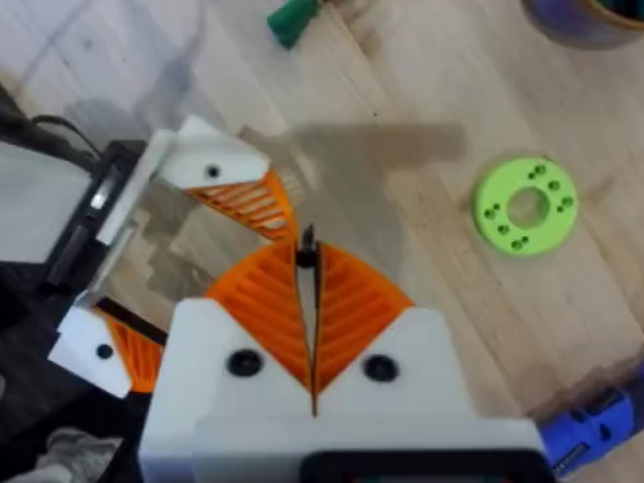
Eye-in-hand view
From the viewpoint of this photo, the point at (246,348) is 14.4 centimetres away.
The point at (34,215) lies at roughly 23.9 centimetres from the camera.
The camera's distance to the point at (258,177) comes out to 27.7 centimetres.
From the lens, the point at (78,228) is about 26.0 centimetres away.
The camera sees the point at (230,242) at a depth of 46.4 centimetres.
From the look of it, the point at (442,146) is 44.9 centimetres from the camera.
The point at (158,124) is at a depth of 44.0 centimetres.
